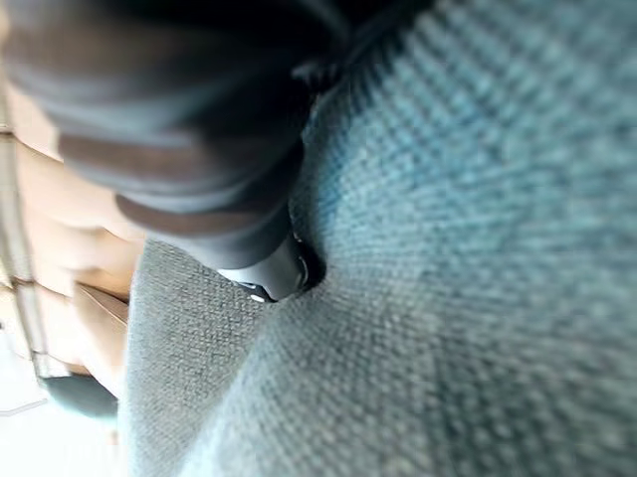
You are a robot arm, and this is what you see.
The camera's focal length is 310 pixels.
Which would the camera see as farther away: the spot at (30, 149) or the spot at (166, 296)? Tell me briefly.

The spot at (30, 149), by depth.

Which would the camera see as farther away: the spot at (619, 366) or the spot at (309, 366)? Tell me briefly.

The spot at (309, 366), by depth.

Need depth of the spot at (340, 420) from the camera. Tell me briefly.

The depth is 0.064 m.

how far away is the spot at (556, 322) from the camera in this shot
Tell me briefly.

Its depth is about 0.059 m.

